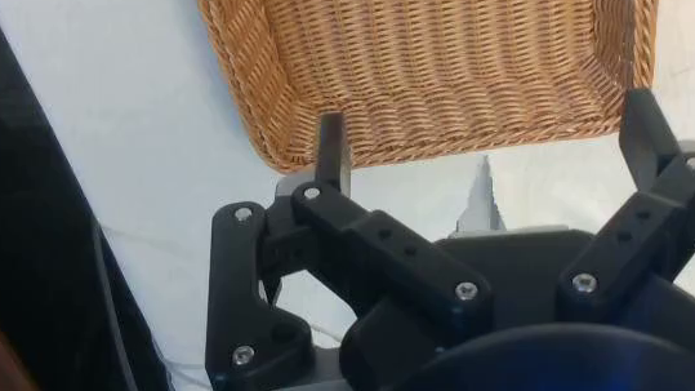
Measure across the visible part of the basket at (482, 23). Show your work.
Physical size ≈ 29.8 cm
Edge pixels: (220, 60), (656, 1)
Size in pixels = √((656 - 220)² + (60 - 1)²) = 440 px
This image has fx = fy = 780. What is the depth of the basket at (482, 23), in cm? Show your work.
Depth = focal length × physical size / size in pixels = 780 × 29.8 / 440 = 52.8 cm
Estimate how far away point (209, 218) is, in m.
0.75
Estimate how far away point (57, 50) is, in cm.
62.2
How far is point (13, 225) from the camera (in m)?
1.40
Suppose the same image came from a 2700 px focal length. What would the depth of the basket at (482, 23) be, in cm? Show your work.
Depth = focal length × physical size / size in pixels = 2700 × 29.8 / 440 = 182.9 cm
